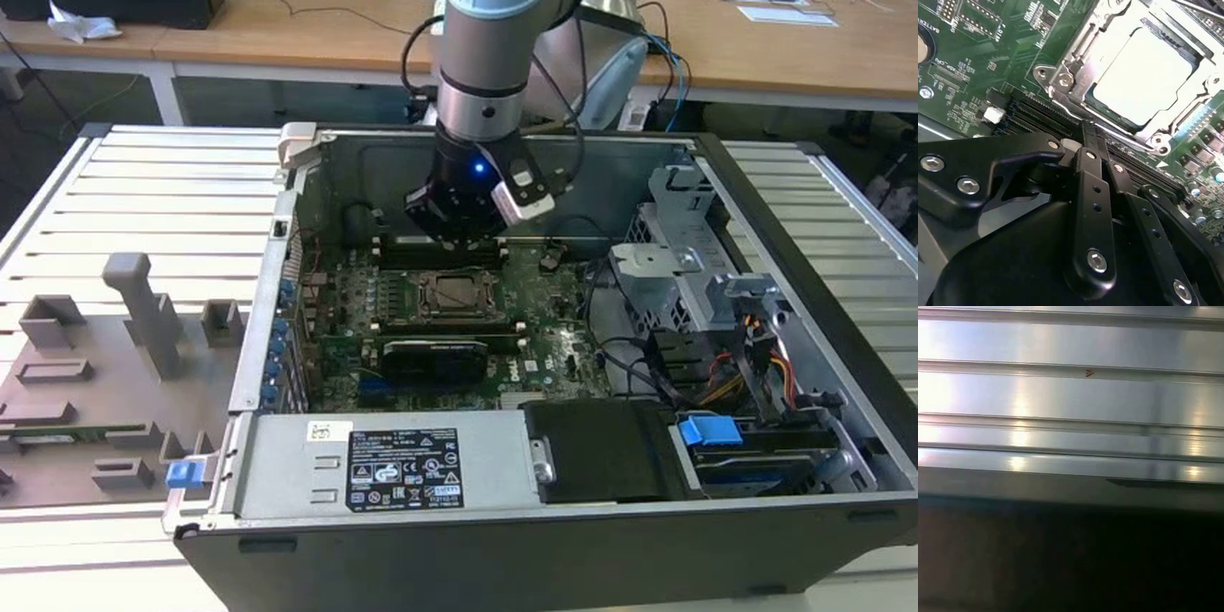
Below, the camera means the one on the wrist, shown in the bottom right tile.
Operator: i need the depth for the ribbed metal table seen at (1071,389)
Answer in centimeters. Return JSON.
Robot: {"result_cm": 20.2}
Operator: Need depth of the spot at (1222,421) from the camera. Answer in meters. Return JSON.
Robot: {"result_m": 0.194}
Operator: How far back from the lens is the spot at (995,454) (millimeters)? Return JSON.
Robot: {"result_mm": 209}
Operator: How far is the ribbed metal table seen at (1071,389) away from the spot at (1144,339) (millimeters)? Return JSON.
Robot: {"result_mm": 66}
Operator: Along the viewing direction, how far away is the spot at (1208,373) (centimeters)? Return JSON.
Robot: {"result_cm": 19.4}
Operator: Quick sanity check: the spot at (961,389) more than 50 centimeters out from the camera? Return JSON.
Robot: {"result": false}
